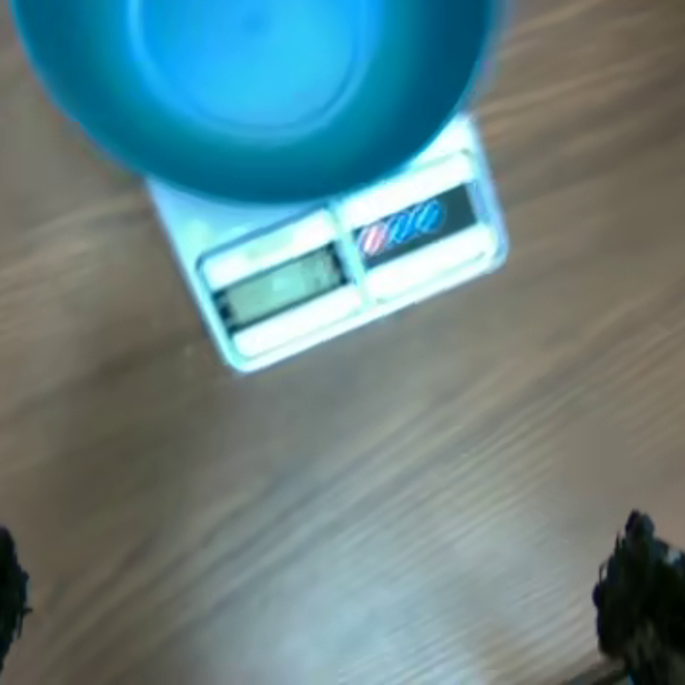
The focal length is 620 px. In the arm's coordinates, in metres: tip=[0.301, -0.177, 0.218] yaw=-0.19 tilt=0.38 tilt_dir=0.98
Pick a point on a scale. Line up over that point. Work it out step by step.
Scale: at (343, 267)
Going straight down, the gripper lands at: (258, 363)
Error right in the picture ≈ 0.042 m
Error up in the picture ≈ 0.048 m
Picture right, in the arm's axes = (cos(yaw), sin(yaw)) = (cos(-0.19), sin(-0.19)) = (0.982, -0.189)
Picture up, in the arm's axes = (-sin(yaw), cos(yaw)) = (0.189, 0.982)
Move = error right × picture right + error up × picture up = 0.042 × (0.982, -0.189) + 0.048 × (0.189, 0.982) = (0.050, 0.039) m
Goal = tip + move = (0.301, -0.177) + (0.050, 0.039) = (0.351, -0.138) m
Distance to move = √(0.050² + 0.039²) = 0.063 m
Lined up before the move (within 0.02 m)? 0.063 ≥ 0.02, so no
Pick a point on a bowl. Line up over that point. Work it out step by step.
Bowl: at (257, 86)
Going straight down, the gripper lands at: (258, 363)
Error right in the picture ≈ -0.001 m
Error up in the picture ≈ 0.127 m
Picture right, in the arm's axes = (cos(yaw), sin(yaw)) = (cos(-0.19), sin(-0.19)) = (0.982, -0.189)
Picture up, in the arm's axes = (-sin(yaw), cos(yaw)) = (0.189, 0.982)
Move = error right × picture right + error up × picture up = -0.001 × (0.982, -0.189) + 0.127 × (0.189, 0.982) = (0.023, 0.125) m
Goal = tip + move = (0.301, -0.177) + (0.023, 0.125) = (0.324, -0.052) m
Distance to move = √(0.023² + 0.125²) = 0.127 m
Lined up before the move (within 0.02 m)? 0.127 ≥ 0.02, so no
